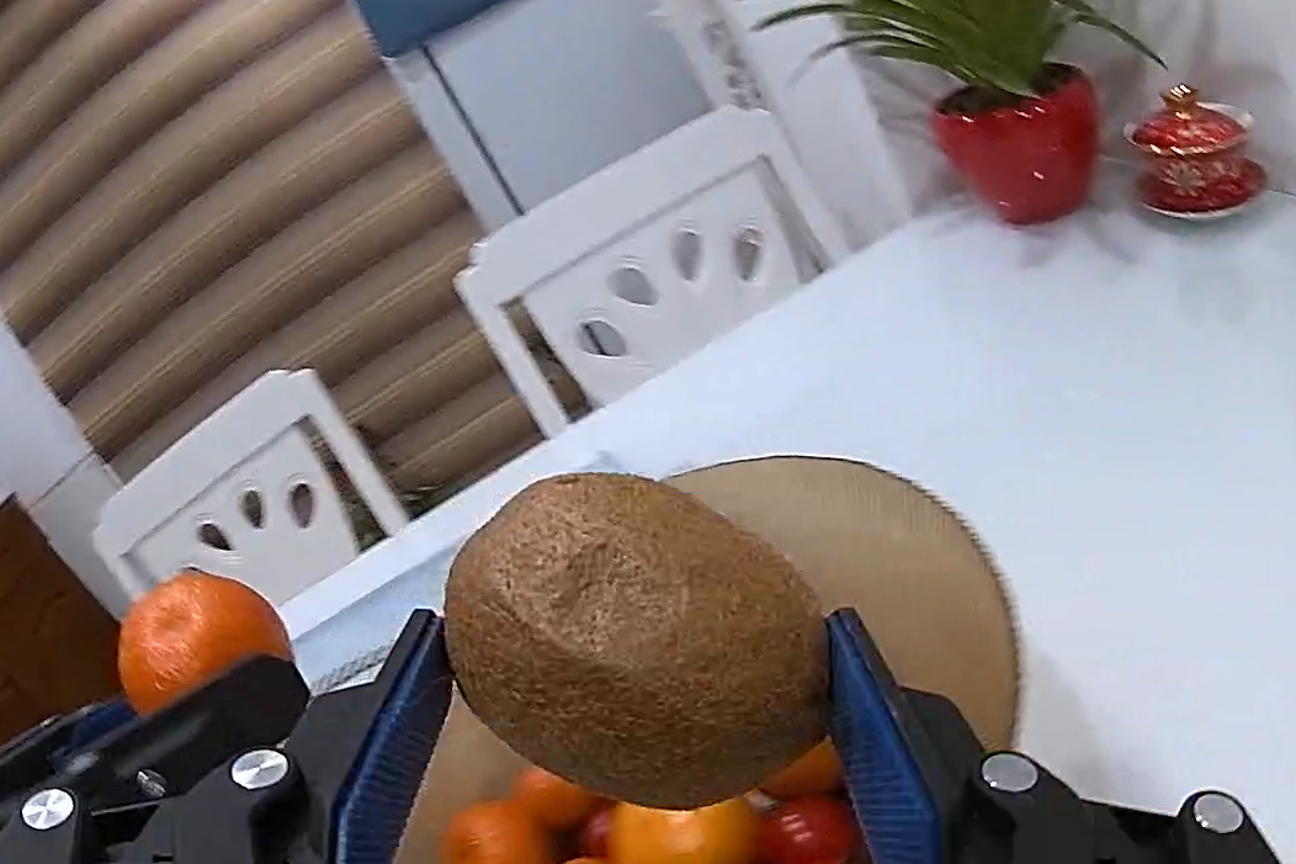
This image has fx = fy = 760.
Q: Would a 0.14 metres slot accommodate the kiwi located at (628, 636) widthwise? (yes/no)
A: yes
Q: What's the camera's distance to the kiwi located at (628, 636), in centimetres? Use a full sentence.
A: The kiwi located at (628, 636) appears at a camera distance of 10.1 centimetres.
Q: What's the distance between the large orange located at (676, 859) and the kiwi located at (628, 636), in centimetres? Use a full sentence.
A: Between the large orange located at (676, 859) and the kiwi located at (628, 636), the distance is 17.8 centimetres.
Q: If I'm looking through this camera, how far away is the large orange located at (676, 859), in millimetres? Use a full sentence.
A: Relative to the camera, the large orange located at (676, 859) sits at a depth of 233 millimetres.
